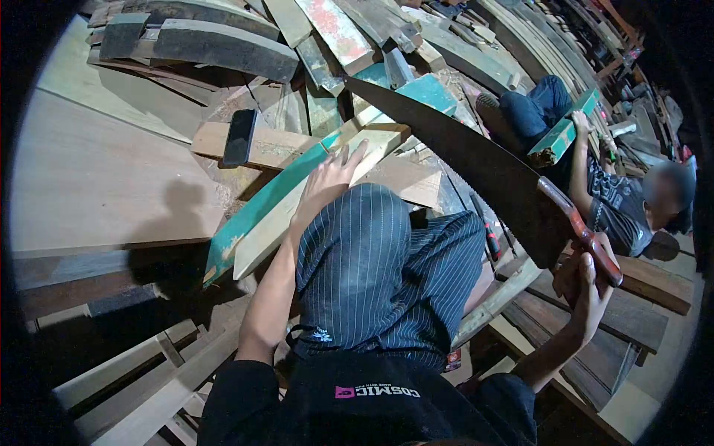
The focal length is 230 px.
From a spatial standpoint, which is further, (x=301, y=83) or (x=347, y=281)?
(x=301, y=83)

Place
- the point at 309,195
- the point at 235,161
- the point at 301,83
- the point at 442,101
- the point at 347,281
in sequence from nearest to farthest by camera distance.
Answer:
1. the point at 347,281
2. the point at 309,195
3. the point at 442,101
4. the point at 235,161
5. the point at 301,83

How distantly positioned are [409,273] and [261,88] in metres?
0.775

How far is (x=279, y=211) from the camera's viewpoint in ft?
1.466

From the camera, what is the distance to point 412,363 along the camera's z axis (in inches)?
16.13

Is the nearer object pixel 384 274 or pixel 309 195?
pixel 384 274

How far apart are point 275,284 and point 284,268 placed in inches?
1.11

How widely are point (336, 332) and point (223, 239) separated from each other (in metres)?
0.374

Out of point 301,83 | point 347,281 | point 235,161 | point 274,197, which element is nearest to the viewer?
point 347,281

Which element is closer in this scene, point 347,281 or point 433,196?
point 347,281

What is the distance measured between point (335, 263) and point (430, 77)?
436 mm

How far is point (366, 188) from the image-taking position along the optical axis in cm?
28.3

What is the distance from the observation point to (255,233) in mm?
450

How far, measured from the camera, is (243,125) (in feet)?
1.750

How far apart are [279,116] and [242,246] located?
0.458 m

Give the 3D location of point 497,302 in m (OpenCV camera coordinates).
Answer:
(0.395, 0.237, 0.552)

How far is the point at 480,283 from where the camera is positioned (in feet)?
1.976

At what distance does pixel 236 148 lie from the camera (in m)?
0.528

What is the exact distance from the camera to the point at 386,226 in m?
0.252

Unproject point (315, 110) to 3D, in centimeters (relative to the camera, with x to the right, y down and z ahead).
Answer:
(-13.8, -32.9, 61.3)

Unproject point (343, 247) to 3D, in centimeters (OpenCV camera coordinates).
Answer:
(-2.2, 3.1, 26.5)

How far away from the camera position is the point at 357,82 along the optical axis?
38.8 cm

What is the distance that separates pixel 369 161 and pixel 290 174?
195 mm
